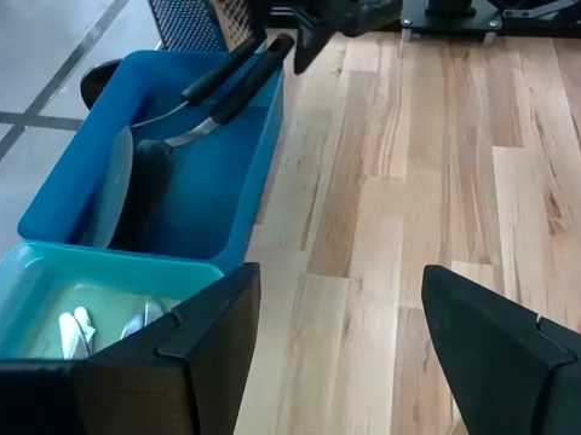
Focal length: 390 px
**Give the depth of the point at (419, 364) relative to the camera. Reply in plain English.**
Around 299 mm.

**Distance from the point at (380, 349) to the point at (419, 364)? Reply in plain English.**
Just about 31 mm.

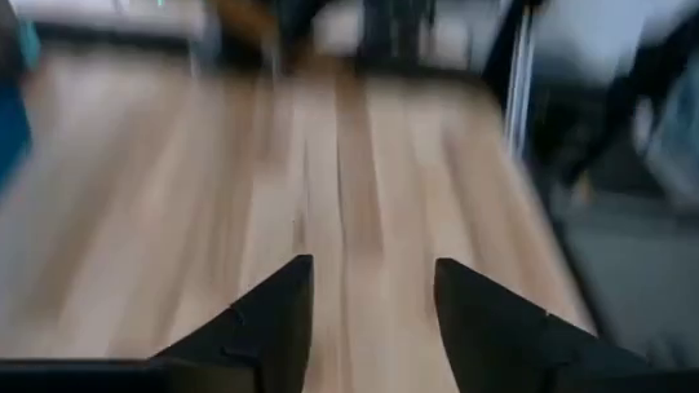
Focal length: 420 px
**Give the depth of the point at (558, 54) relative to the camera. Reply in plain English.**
Around 639 mm.

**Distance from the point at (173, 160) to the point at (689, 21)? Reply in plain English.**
Just about 705 mm.

